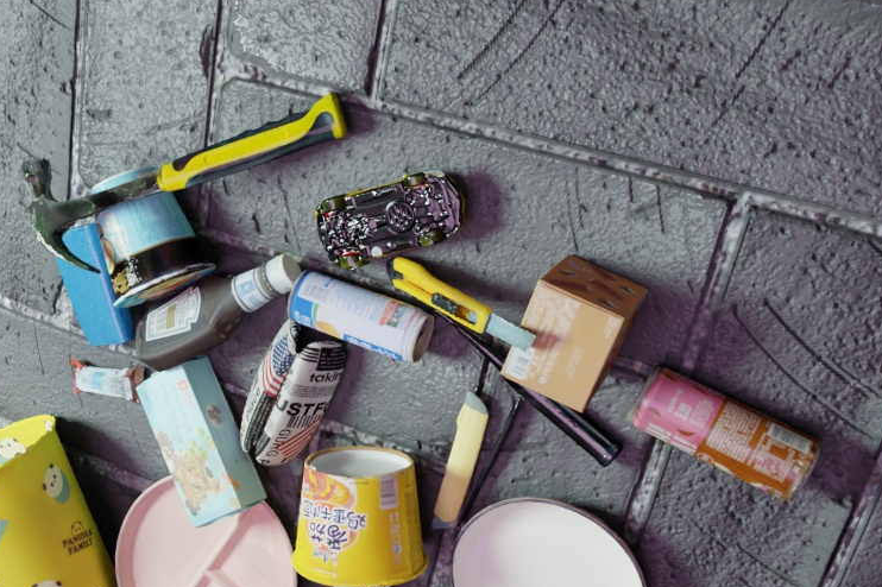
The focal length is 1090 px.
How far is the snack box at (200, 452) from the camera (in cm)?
118.3
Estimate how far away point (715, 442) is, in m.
0.893
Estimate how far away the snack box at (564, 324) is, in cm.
93.2
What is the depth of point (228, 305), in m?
1.096
